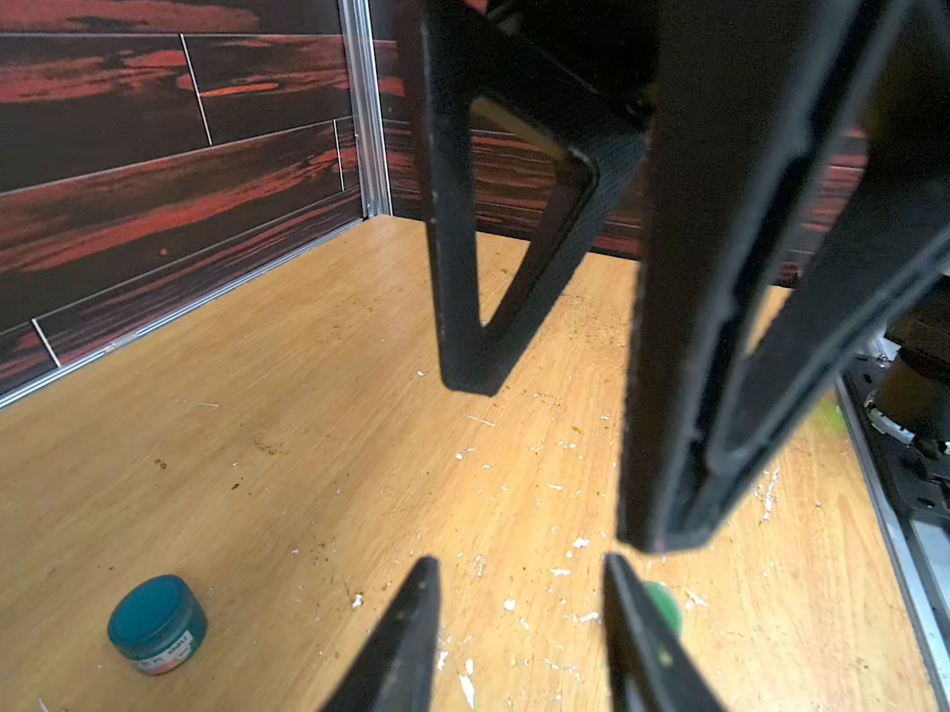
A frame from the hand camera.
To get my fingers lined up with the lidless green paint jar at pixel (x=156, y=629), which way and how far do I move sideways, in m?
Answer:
left 0.174 m
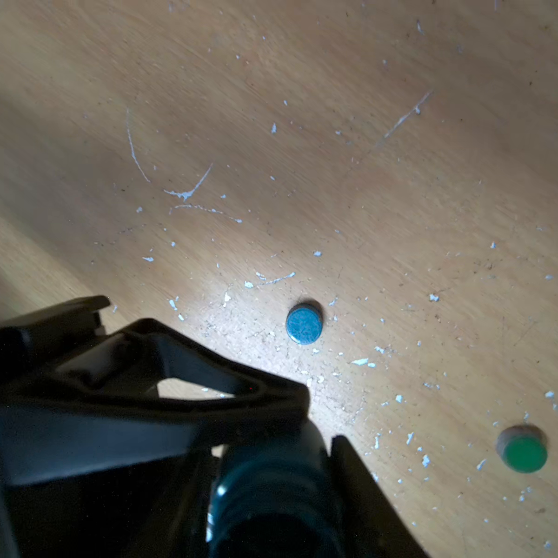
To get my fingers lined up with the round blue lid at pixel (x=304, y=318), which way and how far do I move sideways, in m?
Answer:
right 0.036 m
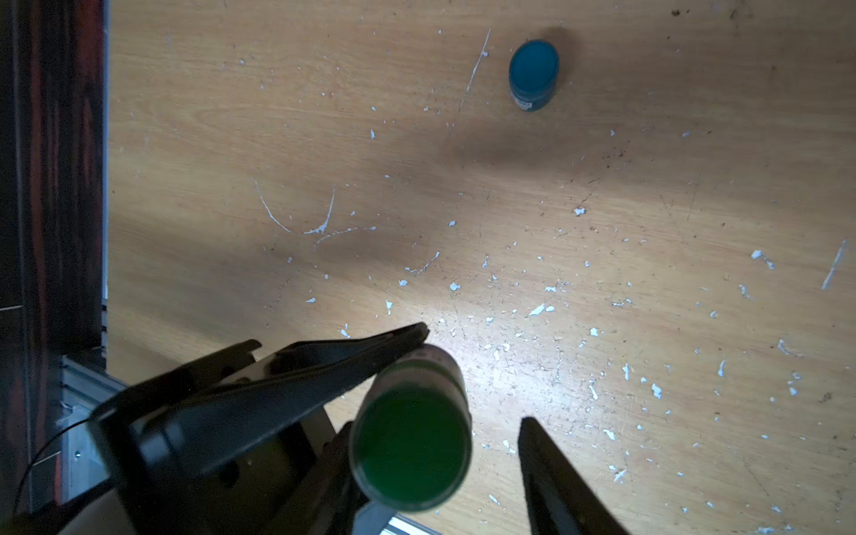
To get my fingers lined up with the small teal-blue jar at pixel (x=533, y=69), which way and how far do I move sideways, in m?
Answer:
right 0.066 m
